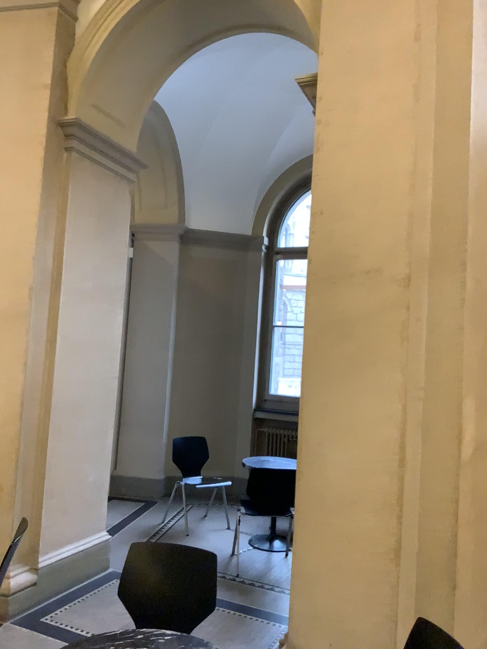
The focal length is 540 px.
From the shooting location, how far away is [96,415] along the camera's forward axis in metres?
4.06

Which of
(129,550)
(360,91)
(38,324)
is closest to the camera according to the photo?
(129,550)

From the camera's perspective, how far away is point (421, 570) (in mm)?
2428

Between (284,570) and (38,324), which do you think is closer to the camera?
(38,324)

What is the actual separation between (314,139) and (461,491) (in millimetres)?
1850

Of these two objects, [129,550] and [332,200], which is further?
[332,200]

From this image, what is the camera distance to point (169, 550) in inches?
95.5

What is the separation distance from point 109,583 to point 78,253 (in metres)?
2.36

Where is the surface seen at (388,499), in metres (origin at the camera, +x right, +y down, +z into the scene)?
(0.62, 0.77, 2.36)

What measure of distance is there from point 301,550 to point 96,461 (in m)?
2.04

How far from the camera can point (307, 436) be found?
8.65 feet

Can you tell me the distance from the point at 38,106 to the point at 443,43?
2555mm

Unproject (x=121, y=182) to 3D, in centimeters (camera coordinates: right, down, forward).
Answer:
(-96, -109, 424)

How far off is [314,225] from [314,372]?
0.74m

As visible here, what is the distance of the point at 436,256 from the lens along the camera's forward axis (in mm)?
2496

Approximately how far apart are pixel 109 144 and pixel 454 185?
102 inches

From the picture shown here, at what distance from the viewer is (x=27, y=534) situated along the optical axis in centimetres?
347

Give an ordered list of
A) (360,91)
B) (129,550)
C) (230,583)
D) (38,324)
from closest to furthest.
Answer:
(129,550) → (360,91) → (38,324) → (230,583)

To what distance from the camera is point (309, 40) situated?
11.5 feet

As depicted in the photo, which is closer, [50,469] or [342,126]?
[342,126]

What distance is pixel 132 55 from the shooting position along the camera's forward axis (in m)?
3.90

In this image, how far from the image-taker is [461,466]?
7.97ft

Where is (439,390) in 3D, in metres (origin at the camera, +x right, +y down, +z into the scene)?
(0.88, 0.31, 2.46)
